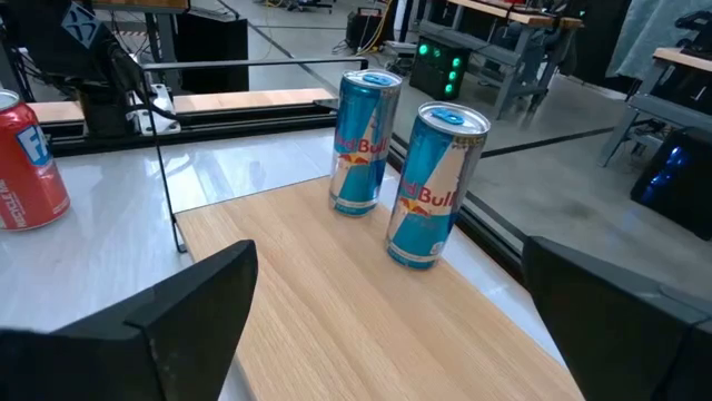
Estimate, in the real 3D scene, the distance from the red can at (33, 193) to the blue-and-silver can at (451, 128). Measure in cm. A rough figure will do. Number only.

39

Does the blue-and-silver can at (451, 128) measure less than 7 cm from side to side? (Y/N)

Y

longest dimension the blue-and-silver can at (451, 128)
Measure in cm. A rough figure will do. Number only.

14

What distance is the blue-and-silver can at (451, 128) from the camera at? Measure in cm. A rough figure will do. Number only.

25

